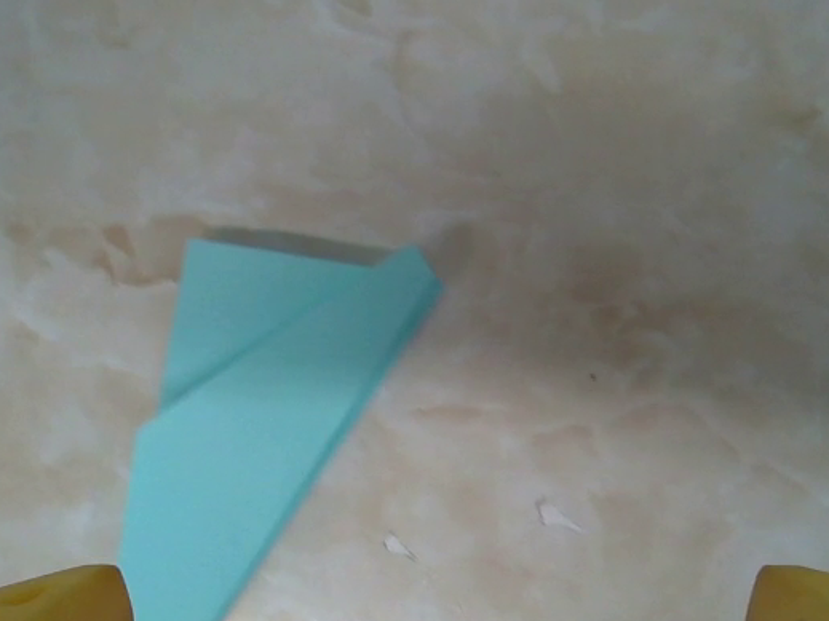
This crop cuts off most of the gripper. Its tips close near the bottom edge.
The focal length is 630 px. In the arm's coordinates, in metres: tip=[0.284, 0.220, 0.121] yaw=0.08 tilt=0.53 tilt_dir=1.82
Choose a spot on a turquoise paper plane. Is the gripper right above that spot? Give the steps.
Turquoise paper plane: pixel (273, 371)
Spot straight below the gripper: (471, 494)
Gap right in the picture ≈ -0.064 m
Gap up in the picture ≈ 0.040 m
Picture right, in the arm's axes = (cos(yaw), sin(yaw)) = (cos(0.08), sin(0.08)) = (0.997, 0.080)
Picture up, in the arm's axes = (-sin(yaw), cos(yaw)) = (-0.080, 0.997)
Move = gap right × picture right + gap up × picture up = -0.064 × (0.997, 0.080) + 0.040 × (-0.080, 0.997) = (-0.067, 0.035) m
New position = tip + move = (0.284, 0.220) + (-0.067, 0.035) = (0.217, 0.255) m
Distance to move = √((-0.067)² + 0.035²) = 0.076 m
Lined up (within 0.02 m)? 0.076 ≥ 0.02, so no
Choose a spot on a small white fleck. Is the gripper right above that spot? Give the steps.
Small white fleck: pixel (551, 514)
Spot straight below the gripper: (471, 494)
Gap right in the picture ≈ 0.026 m
Gap up in the picture ≈ -0.006 m
Picture right, in the arm's axes = (cos(yaw), sin(yaw)) = (cos(0.08), sin(0.08)) = (0.997, 0.080)
Picture up, in the arm's axes = (-sin(yaw), cos(yaw)) = (-0.080, 0.997)
Move = gap right × picture right + gap up × picture up = 0.026 × (0.997, 0.080) + (-0.006) × (-0.080, 0.997) = (0.026, -0.004) m
New position = tip + move = (0.284, 0.220) + (0.026, -0.004) = (0.310, 0.216) m
Distance to move = √(0.026² + (-0.004)²) = 0.026 m
Lined up (within 0.02 m)? 0.026 ≥ 0.02, so no
